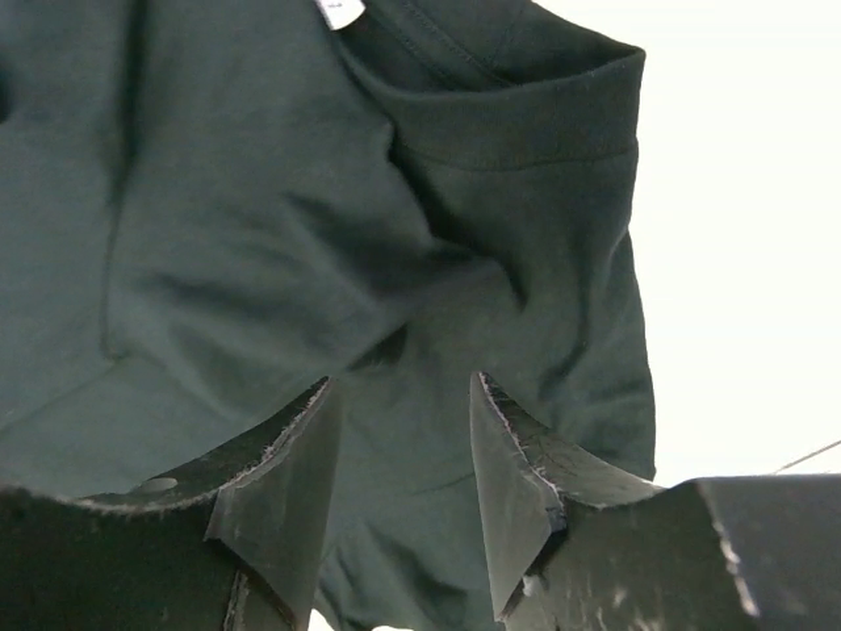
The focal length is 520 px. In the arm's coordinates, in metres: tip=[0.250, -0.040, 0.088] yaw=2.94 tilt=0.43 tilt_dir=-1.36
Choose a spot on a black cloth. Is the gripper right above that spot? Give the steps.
Black cloth: at (258, 203)
Spot straight below the gripper: (436, 300)
Offset right in the picture ~ -0.071 m
Offset up in the picture ~ 0.033 m
Picture right, in the arm's axes = (cos(yaw), sin(yaw)) = (cos(2.94), sin(2.94)) = (-0.980, 0.200)
Picture up, in the arm's axes = (-sin(yaw), cos(yaw)) = (-0.200, -0.980)
Move = offset right * picture right + offset up * picture up = -0.071 * (-0.980, 0.200) + 0.033 * (-0.200, -0.980) = (0.063, -0.047) m
Target = tip + move = (0.250, -0.040) + (0.063, -0.047) = (0.313, -0.087) m
Distance to move = sqrt(0.063**2 + (-0.047)**2) = 0.079 m
Lined up (within 0.02 m)? 0.079 >= 0.02, so no
